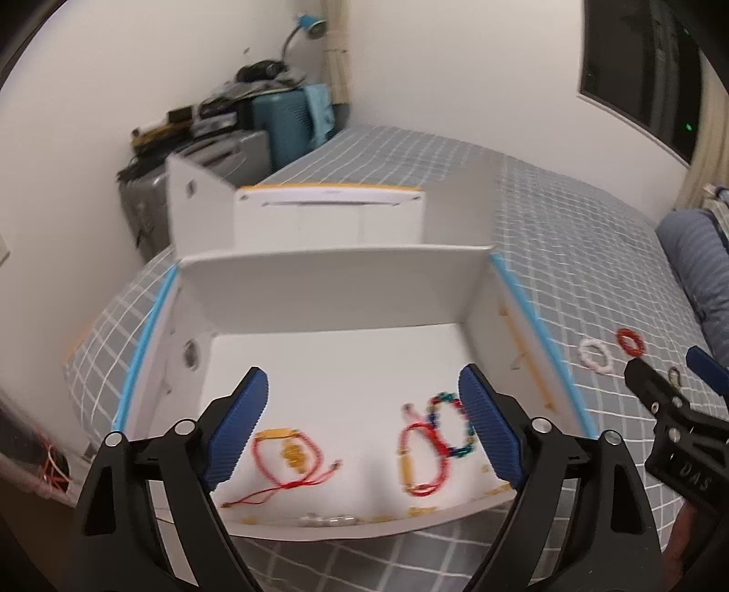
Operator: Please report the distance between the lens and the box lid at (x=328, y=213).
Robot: I'd say 18.2 in.
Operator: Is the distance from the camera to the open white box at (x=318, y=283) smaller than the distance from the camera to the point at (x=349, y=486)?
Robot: nope
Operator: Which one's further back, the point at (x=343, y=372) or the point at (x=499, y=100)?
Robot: The point at (x=499, y=100) is the more distant one.
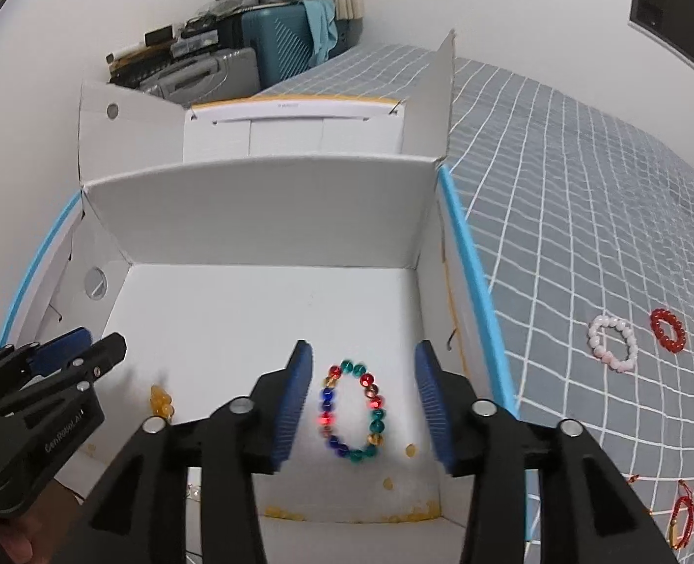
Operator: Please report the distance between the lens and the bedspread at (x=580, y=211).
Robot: I'd say 14.5 in.
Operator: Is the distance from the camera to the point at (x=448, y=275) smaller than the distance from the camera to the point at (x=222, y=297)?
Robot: yep
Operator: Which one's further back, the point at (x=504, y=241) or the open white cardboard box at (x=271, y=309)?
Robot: The point at (x=504, y=241) is the more distant one.
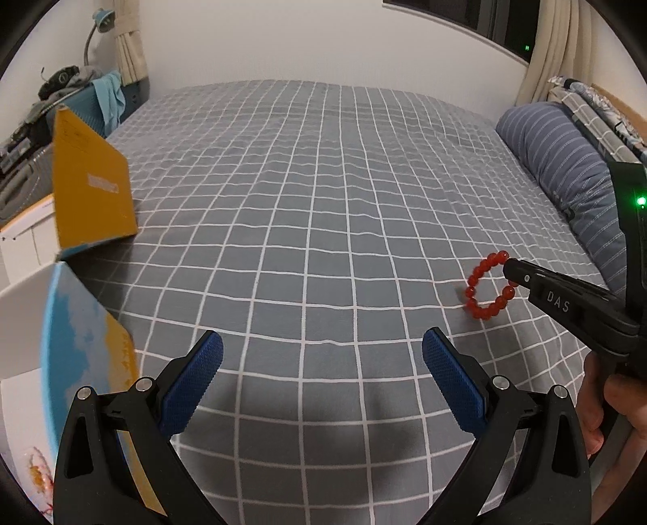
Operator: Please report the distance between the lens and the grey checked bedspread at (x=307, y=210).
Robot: I'd say 13.2 in.
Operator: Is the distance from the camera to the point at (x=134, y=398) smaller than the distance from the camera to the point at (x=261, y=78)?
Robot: yep
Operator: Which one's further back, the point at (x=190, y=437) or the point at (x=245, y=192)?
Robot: The point at (x=245, y=192) is the more distant one.
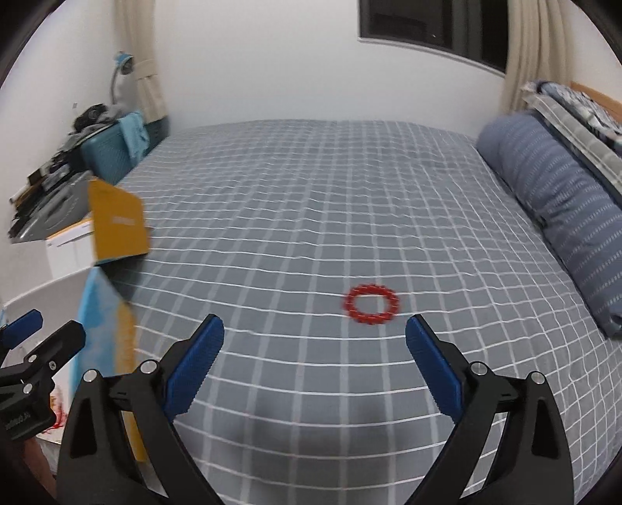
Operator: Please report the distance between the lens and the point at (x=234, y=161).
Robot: I'd say 29.0 in.
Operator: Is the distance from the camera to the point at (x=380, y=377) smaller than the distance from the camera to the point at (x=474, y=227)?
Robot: yep
